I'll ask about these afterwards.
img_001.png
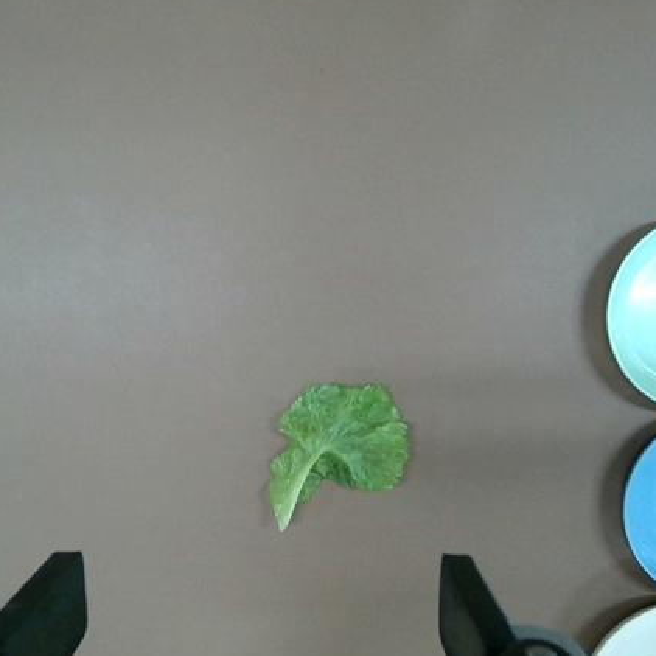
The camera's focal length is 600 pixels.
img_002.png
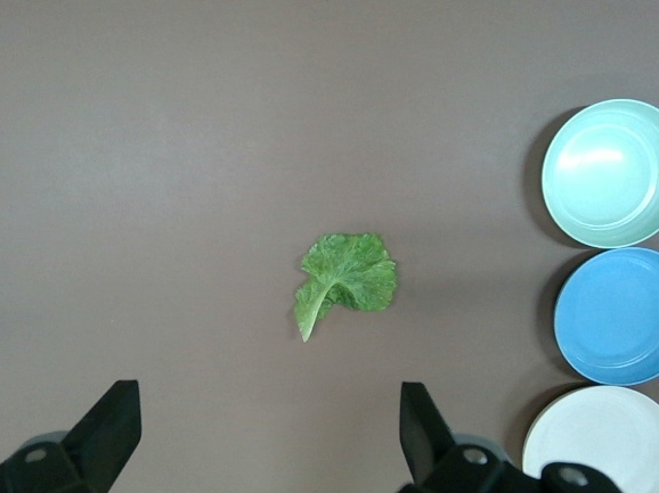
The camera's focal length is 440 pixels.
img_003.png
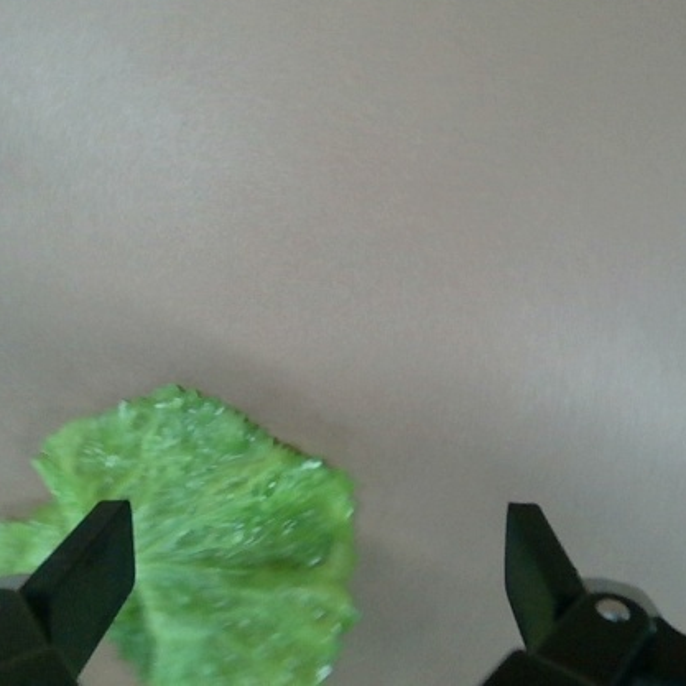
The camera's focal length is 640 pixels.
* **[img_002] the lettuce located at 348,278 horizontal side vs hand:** right
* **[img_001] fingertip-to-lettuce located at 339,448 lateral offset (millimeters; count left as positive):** -49
